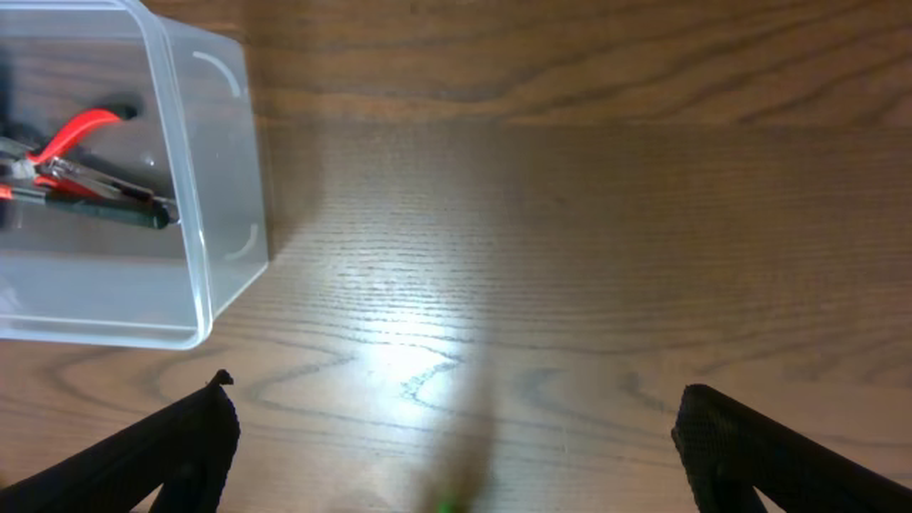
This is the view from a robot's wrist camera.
How deep is the container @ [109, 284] relative to the fingertips, in the gripper's pointing direction? Answer: Around 22.0 cm
Left or right of the claw is the container? Answer: Left
